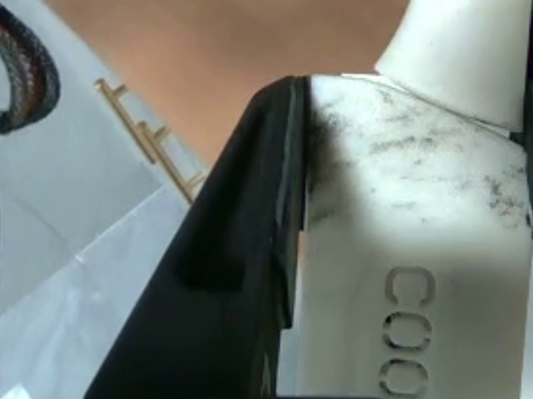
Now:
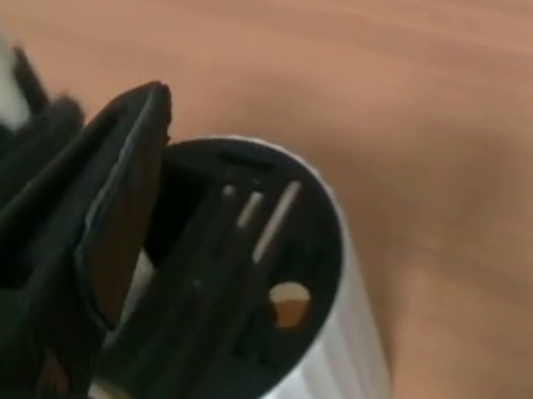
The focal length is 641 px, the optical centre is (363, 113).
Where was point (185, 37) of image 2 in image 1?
out of view
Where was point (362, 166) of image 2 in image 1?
out of view
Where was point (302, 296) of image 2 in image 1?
out of view
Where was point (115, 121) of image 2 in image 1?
on the gripper
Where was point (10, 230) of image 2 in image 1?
on the gripper
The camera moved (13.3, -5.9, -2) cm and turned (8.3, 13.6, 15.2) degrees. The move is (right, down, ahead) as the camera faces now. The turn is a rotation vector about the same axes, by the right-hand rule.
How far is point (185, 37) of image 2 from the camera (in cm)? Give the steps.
Same point in image 1: out of view, so can't triangulate
Depth by eye ~ 72.7 cm
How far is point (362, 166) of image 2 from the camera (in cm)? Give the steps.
Same point in image 1: out of view, so can't triangulate
Depth by eye ~ 56.9 cm
